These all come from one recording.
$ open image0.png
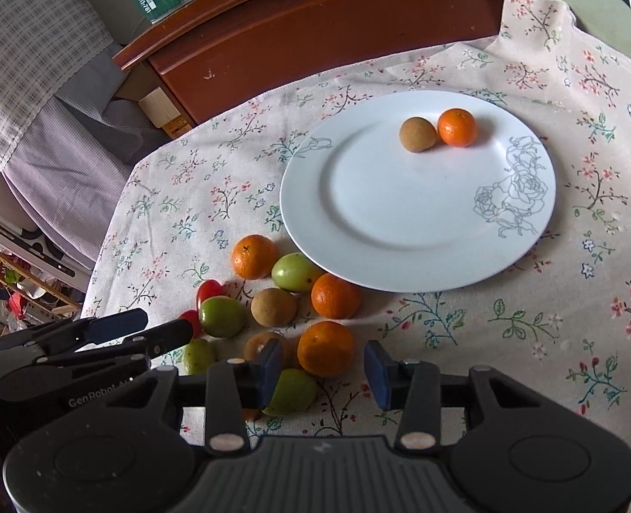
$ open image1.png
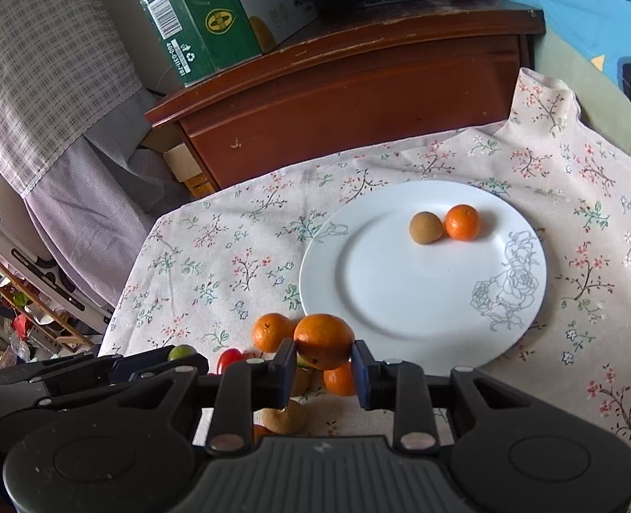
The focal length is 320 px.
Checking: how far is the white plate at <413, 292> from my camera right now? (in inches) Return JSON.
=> {"answer_in": 9.7}
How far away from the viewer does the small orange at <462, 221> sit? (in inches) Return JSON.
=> {"answer_in": 9.8}
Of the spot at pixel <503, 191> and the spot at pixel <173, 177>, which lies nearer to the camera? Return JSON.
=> {"answer": "spot at pixel <503, 191>"}
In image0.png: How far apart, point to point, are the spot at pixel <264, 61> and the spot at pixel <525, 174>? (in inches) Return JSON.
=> {"answer_in": 12.0}
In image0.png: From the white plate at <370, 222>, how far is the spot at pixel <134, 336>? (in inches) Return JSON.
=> {"answer_in": 6.7}
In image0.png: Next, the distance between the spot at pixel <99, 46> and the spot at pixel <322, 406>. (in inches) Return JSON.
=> {"answer_in": 28.6}
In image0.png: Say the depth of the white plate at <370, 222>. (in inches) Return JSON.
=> {"answer_in": 8.6}
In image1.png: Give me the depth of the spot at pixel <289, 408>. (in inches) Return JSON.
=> {"answer_in": 7.9}
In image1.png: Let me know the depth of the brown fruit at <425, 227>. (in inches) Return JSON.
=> {"answer_in": 10.3}
